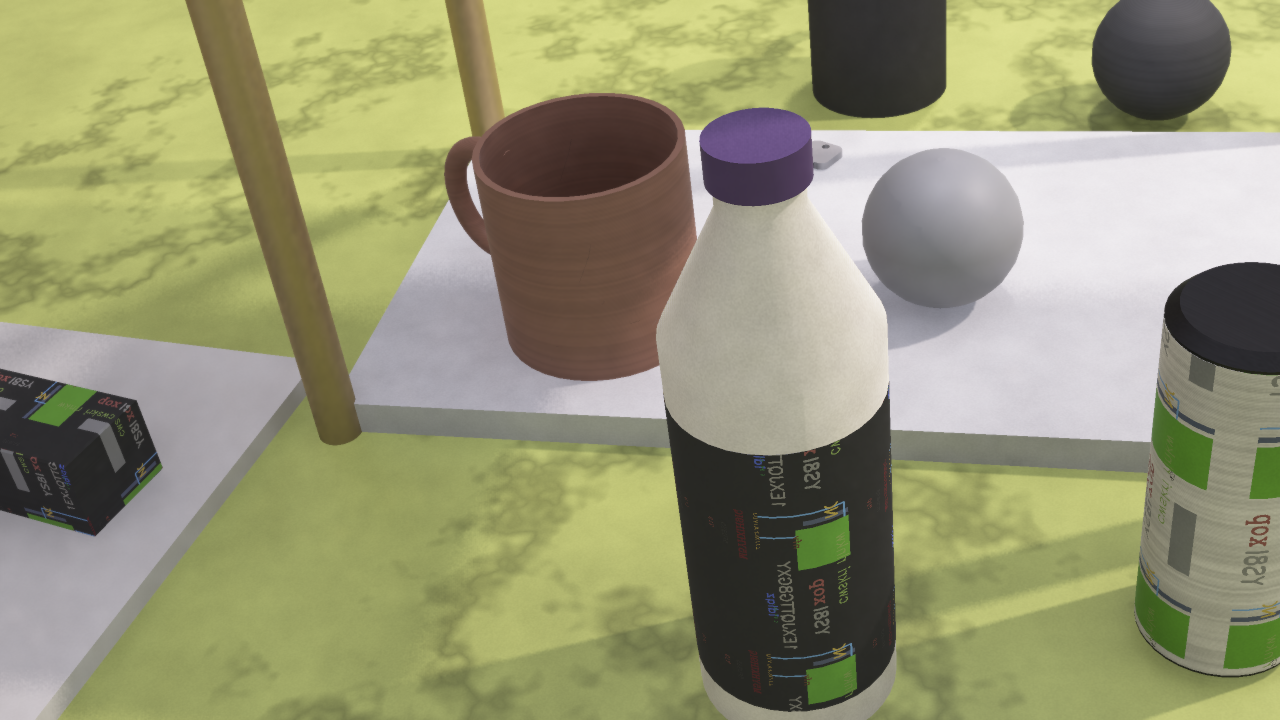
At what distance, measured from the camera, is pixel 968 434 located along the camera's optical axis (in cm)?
61.3

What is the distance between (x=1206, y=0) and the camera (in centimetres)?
77.9

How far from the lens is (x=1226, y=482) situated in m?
0.471

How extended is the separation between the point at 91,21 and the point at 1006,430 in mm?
735

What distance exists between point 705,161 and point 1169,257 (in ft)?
1.114

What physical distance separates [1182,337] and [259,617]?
34.6 cm

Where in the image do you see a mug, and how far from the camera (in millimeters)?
[585, 248], 626 millimeters

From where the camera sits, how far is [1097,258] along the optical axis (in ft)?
2.278

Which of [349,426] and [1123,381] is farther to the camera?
[349,426]

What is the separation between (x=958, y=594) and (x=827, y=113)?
1.185 ft

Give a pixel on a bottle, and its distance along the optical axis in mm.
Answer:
(780, 439), 445 mm

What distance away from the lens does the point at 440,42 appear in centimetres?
98.4

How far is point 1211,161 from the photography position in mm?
746

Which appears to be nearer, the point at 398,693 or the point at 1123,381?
the point at 398,693

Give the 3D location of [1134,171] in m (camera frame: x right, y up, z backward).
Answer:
(0.232, 0.088, -0.747)

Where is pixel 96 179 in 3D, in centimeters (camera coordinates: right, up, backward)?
(-30.5, 10.1, -89.2)

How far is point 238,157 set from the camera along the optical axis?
1.950ft

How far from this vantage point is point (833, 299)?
43.7 cm
